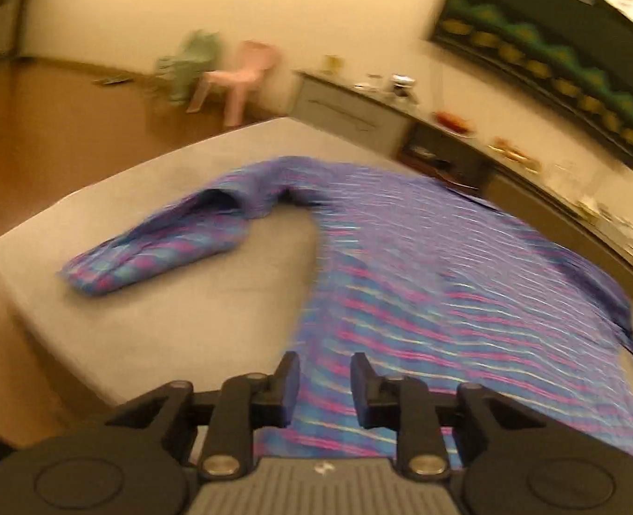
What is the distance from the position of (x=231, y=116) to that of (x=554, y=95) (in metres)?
1.860

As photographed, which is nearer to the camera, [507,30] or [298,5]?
[507,30]

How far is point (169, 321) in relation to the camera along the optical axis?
241mm

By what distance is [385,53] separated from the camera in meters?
1.755

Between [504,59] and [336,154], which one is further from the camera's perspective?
[504,59]

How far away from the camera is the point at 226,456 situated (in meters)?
0.060

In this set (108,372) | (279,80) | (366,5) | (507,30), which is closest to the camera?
(108,372)

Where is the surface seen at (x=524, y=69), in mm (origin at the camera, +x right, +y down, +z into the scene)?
(1098, -1038, 1408)

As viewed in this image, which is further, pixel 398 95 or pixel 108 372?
pixel 398 95

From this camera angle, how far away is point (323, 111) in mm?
1727

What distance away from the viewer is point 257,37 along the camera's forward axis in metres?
1.949

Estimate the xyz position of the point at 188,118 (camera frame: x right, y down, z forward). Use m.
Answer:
(-0.788, -0.866, 1.917)

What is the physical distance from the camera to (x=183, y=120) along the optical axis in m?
1.896

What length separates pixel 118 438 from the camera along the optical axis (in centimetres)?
6.0

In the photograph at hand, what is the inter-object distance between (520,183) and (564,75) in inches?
27.90

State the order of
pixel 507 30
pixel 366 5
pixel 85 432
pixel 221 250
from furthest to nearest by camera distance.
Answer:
pixel 366 5
pixel 507 30
pixel 221 250
pixel 85 432

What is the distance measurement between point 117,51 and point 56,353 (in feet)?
10.694

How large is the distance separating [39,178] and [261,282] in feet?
4.797

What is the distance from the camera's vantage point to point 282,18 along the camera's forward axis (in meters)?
1.832

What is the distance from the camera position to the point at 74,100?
6.004ft

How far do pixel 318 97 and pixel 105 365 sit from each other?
1.766m

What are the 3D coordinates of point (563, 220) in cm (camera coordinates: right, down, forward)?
(127.9, -21.8, 145.5)

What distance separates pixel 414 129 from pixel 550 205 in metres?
0.831
